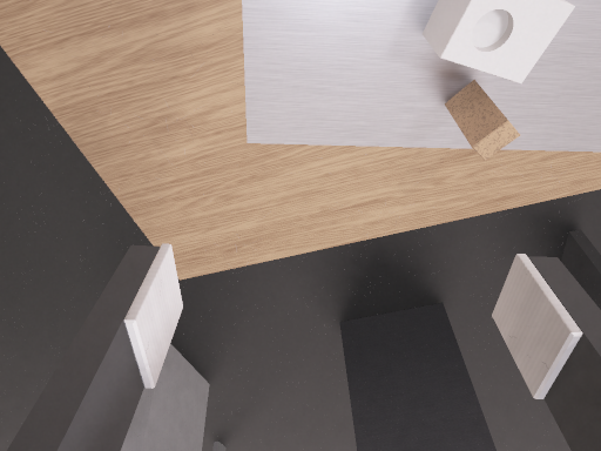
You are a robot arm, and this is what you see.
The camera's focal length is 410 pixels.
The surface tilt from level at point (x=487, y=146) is 1°.
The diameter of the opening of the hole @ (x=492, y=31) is 1in.
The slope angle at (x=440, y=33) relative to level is 90°.
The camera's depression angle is 46°.
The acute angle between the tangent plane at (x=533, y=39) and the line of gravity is 90°.
